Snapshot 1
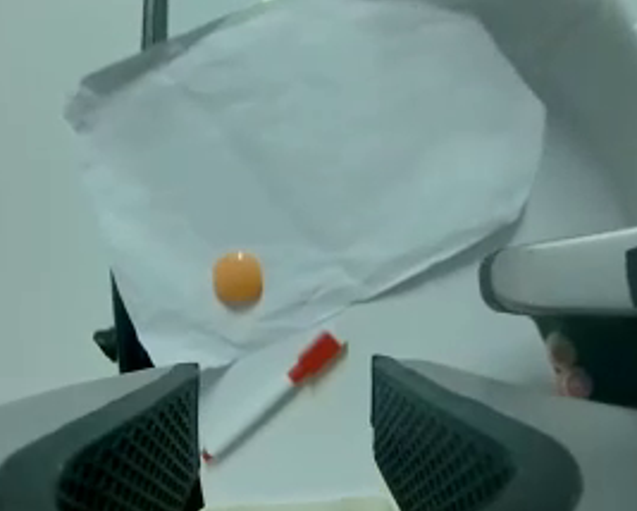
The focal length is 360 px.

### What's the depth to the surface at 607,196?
About 24.5cm.

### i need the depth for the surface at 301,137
About 21.7cm.

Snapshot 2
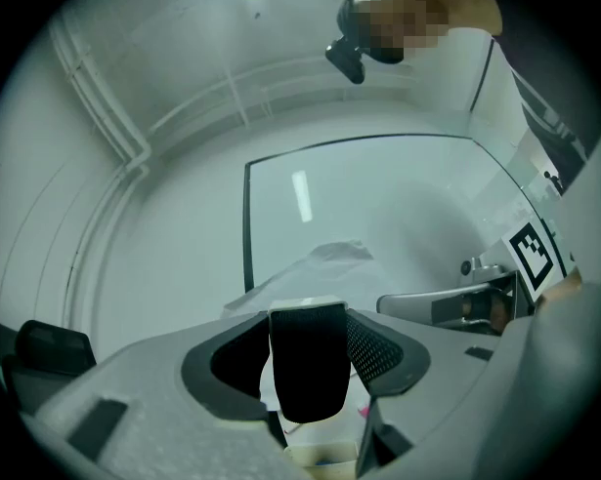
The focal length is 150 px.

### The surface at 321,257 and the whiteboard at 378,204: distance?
About 18.8cm.

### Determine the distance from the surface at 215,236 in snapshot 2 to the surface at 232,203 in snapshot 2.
About 24.9cm.

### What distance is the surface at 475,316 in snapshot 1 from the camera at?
About 23.2cm.

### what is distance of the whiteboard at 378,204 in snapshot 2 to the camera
About 31.0cm.

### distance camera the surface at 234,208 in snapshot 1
About 21.6cm.

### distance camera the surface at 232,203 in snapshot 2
About 90.9cm.

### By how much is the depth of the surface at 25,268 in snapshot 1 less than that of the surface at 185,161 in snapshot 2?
129.2cm.

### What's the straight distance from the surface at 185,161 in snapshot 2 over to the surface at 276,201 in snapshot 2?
About 209.1cm.

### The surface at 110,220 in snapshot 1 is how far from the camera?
About 20.2cm.

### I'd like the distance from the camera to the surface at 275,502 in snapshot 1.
About 21.9cm.

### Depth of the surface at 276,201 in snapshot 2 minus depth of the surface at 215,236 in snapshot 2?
About -44.5cm.

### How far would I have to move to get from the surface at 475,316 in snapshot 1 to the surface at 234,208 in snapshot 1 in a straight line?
About 16.9cm.

